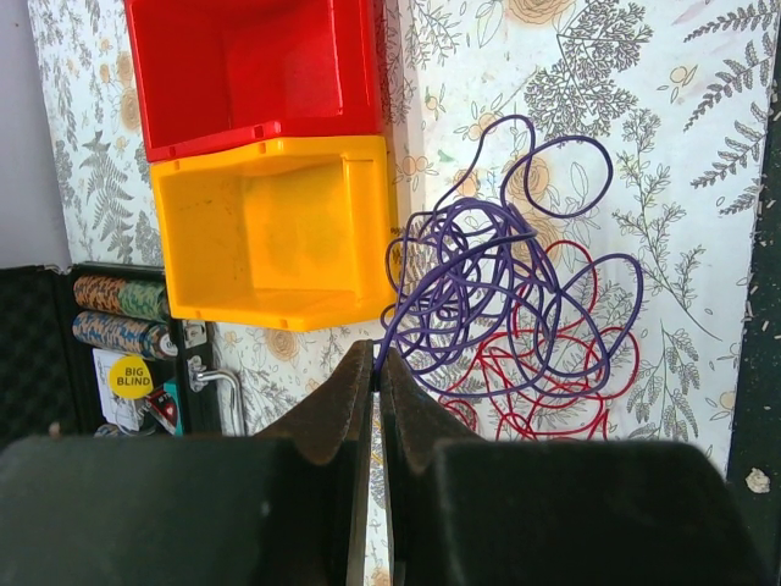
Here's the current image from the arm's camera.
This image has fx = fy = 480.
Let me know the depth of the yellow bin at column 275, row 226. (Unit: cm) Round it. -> About 41 cm from the camera.
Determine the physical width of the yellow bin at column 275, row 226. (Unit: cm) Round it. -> About 12 cm.
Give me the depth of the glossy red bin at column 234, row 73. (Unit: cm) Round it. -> Roughly 40 cm from the viewpoint.
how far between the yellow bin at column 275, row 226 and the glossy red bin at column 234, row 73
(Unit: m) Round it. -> About 0.13 m.
